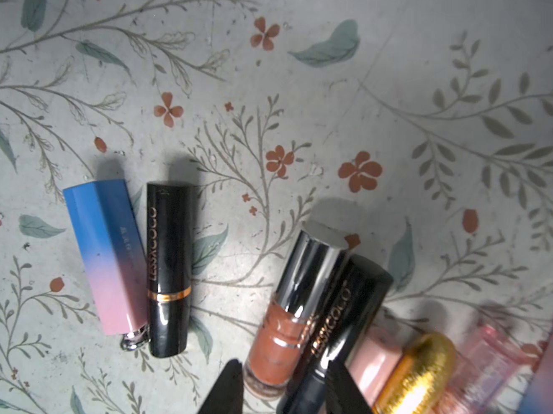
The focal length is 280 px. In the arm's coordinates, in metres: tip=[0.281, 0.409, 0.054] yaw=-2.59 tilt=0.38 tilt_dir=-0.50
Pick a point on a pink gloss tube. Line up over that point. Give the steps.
Pink gloss tube: pixel (379, 353)
Going straight down, the gripper lands at: (300, 338)
Offset right in the picture: about 0.032 m
Offset up in the picture: about -0.005 m
Picture right, in the arm's axes = (cos(yaw), sin(yaw)) = (cos(-2.59), sin(-2.59)) = (-0.852, -0.524)
Picture up, in the arm's axes = (-sin(yaw), cos(yaw)) = (0.524, -0.852)
Move = offset right * picture right + offset up * picture up = 0.032 * (-0.852, -0.524) + (-0.005) * (0.524, -0.852) = (-0.030, -0.013) m
Goal = tip + move = (0.281, 0.409) + (-0.030, -0.013) = (0.251, 0.396) m
Distance to move = sqrt((-0.030)^2 + (-0.013)^2) = 0.033 m
Lined up to begin with (within 0.02 m)? 0.033 >= 0.02, so no
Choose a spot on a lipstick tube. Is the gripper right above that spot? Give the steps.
Lipstick tube: pixel (170, 196)
Going straight down, the gripper lands at: (300, 338)
Offset right in the picture: about -0.055 m
Offset up in the picture: about 0.054 m
Picture right, in the arm's axes = (cos(yaw), sin(yaw)) = (cos(-2.59), sin(-2.59)) = (-0.852, -0.524)
Picture up, in the arm's axes = (-sin(yaw), cos(yaw)) = (0.524, -0.852)
Move = offset right * picture right + offset up * picture up = -0.055 * (-0.852, -0.524) + 0.054 * (0.524, -0.852) = (0.075, -0.017) m
Goal = tip + move = (0.281, 0.409) + (0.075, -0.017) = (0.356, 0.392) m
Distance to move = sqrt(0.075^2 + (-0.017)^2) = 0.077 m
Lined up (within 0.02 m)? 0.077 >= 0.02, so no
